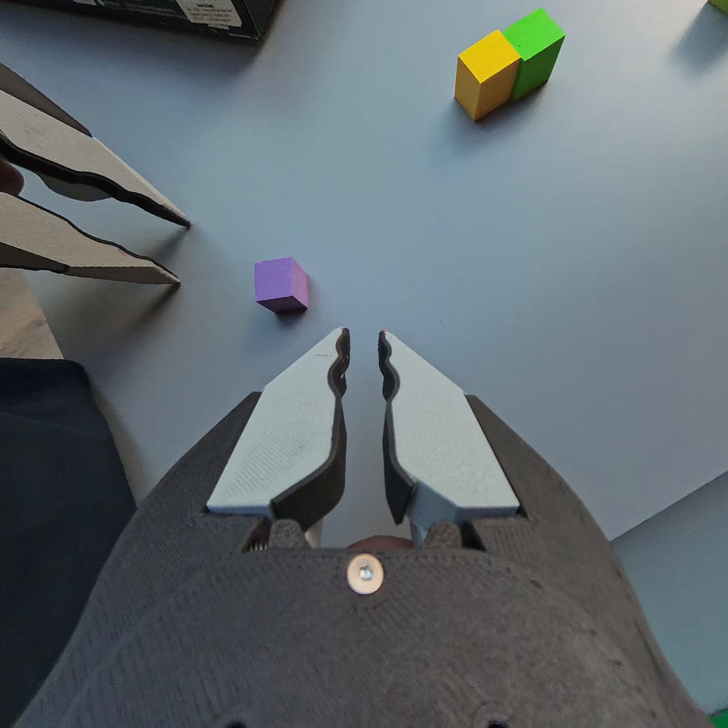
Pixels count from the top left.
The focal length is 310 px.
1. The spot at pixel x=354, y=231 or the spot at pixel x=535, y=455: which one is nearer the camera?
The spot at pixel x=535, y=455
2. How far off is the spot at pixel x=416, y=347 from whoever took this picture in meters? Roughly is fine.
About 0.19 m
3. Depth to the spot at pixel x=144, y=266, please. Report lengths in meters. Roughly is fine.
About 0.20 m
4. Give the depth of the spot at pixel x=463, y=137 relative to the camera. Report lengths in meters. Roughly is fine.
About 0.20 m
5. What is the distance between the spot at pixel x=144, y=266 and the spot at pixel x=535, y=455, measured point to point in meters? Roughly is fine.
About 0.24 m
